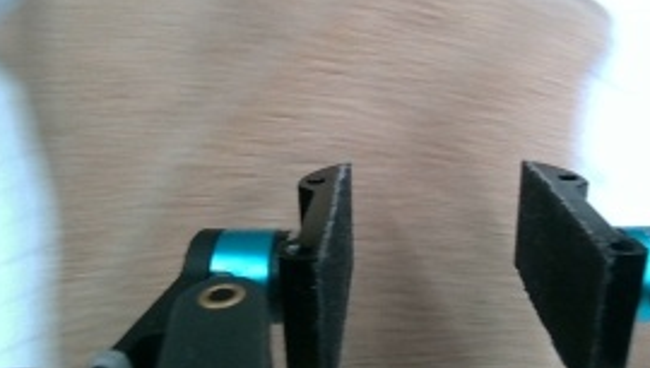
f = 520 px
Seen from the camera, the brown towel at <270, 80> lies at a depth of twenty-four centimetres.
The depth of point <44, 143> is twenty-six centimetres.
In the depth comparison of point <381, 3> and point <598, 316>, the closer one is point <598, 316>.
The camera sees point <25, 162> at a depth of twenty-six centimetres.
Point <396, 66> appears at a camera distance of twenty-three centimetres.
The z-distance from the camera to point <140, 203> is twenty-three centimetres.
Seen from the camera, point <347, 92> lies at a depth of twenty-three centimetres.
